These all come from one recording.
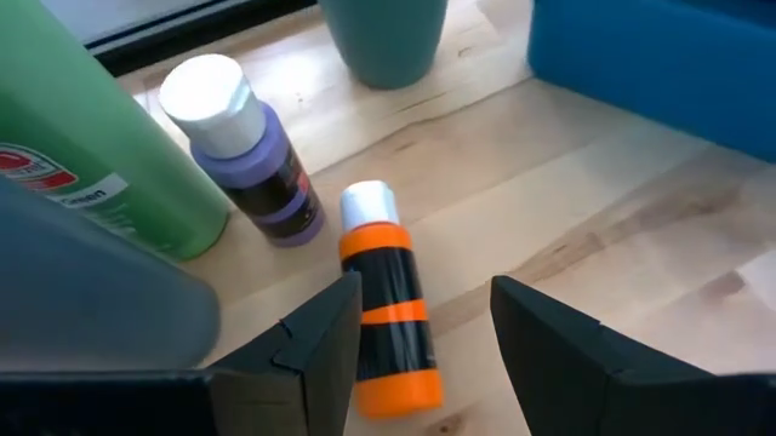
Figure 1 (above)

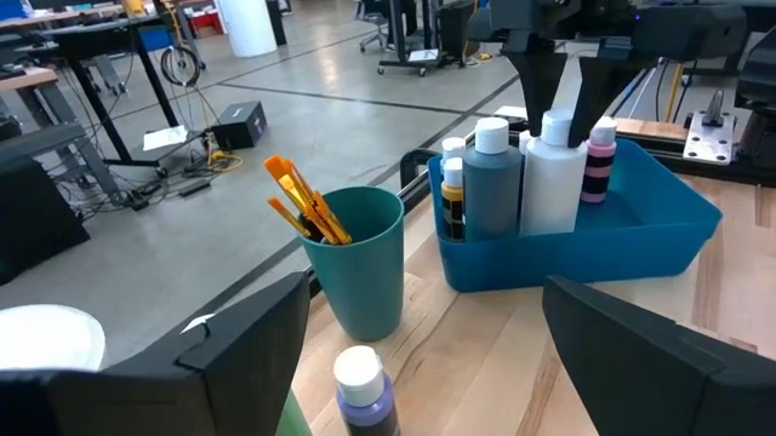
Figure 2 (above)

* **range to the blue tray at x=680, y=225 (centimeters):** 33.6
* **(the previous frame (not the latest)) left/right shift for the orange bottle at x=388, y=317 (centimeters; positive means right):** -1.1
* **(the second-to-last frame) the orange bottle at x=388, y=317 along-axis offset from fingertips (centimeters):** 3.4
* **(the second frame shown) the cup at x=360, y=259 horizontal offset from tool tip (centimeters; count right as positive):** -3.3
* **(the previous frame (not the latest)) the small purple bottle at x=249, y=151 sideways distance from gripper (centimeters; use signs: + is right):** -5.9
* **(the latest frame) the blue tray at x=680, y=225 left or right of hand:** right
